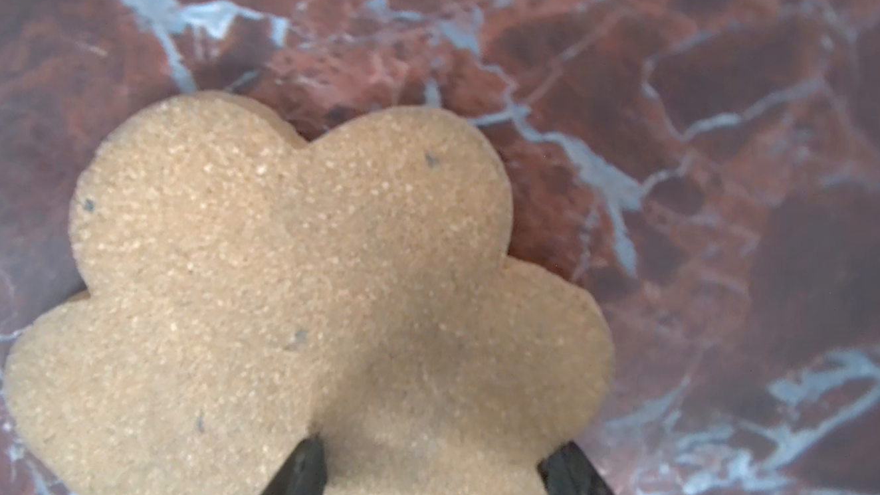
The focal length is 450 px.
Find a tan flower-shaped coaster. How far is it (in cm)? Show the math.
Location: (310, 291)
Edge pixels: (29, 329), (611, 370)
Span in pixels = √((611 − 29)² + (370 − 329)²) = 583 px
True span ≈ 11.9 cm
Distance from the camera = focal length × true span / span in pixels = 450 × 11.9 / 583 = 9.2 cm
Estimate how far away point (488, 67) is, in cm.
8.0
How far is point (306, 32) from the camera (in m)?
0.080
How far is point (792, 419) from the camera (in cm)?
9.4
